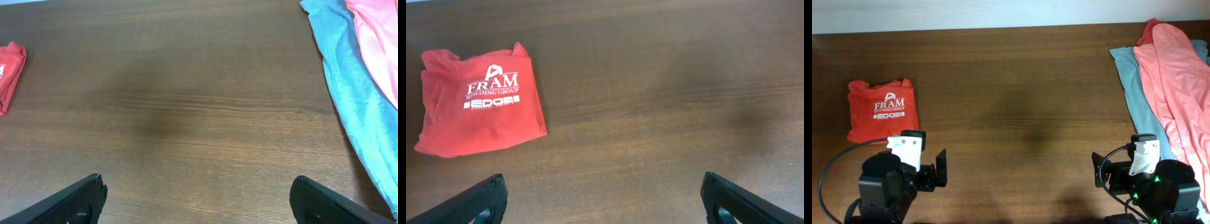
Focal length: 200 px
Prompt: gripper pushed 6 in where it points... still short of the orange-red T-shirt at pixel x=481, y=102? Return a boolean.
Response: true

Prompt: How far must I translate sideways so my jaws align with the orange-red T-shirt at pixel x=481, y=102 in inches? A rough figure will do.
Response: left: 9 in

